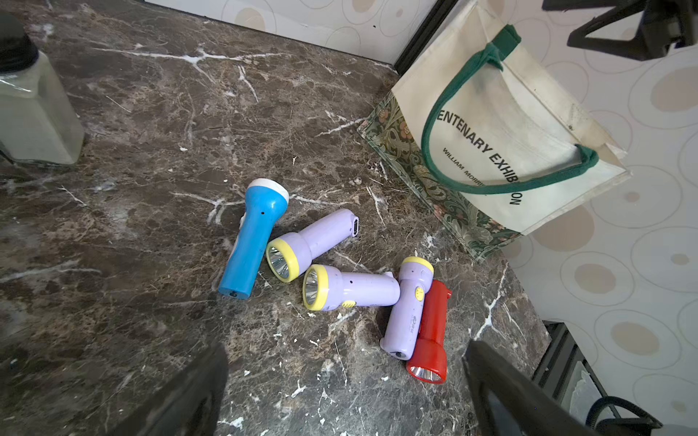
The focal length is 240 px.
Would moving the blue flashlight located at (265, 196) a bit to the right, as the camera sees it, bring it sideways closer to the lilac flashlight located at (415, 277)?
yes

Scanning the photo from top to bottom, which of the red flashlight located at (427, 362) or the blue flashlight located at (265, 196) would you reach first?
the blue flashlight

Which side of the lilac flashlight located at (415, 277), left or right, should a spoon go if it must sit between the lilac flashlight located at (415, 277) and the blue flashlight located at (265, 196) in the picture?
left

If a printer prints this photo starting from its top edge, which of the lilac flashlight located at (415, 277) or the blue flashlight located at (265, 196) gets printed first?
the blue flashlight

